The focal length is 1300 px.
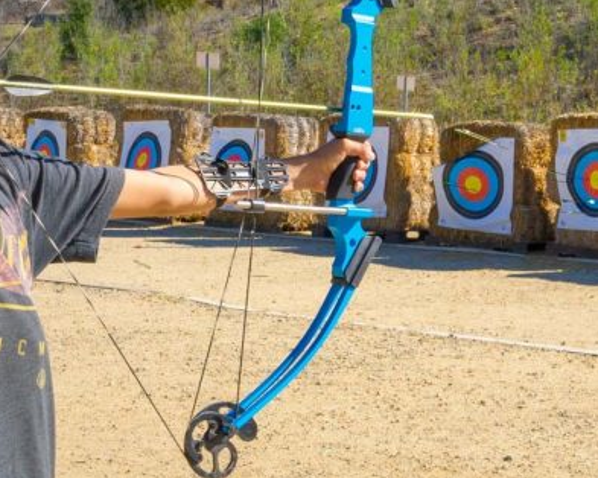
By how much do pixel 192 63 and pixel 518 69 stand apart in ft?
14.8

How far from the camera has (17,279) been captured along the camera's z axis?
1.40 meters

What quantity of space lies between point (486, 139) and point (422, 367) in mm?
4913

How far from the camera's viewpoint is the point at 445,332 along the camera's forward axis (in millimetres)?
6203

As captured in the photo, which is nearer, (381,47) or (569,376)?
(569,376)

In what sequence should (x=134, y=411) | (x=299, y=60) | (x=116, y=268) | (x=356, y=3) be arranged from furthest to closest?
(x=299, y=60), (x=116, y=268), (x=134, y=411), (x=356, y=3)

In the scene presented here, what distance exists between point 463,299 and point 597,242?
2.23m

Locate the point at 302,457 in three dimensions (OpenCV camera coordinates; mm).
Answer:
(10, 677, 4046)

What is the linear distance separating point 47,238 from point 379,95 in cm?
1575

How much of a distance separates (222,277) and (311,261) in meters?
1.23

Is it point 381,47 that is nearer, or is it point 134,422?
point 134,422

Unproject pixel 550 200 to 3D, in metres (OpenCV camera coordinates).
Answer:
(1.92, -0.30, 9.87)

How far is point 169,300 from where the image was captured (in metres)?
7.16

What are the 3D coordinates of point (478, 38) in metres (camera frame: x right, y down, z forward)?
(2.86, -3.19, 20.62)

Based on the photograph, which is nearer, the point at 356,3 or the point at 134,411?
the point at 356,3

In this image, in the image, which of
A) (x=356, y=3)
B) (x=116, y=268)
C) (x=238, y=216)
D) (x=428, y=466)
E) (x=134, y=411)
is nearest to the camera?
(x=356, y=3)

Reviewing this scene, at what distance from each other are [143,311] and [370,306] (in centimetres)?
126

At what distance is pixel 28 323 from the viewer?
138 centimetres

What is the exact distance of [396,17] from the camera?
1970 cm

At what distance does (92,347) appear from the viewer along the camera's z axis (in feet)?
19.1

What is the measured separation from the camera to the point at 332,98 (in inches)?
708

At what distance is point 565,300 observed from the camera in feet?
24.4

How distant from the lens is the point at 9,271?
4.57ft
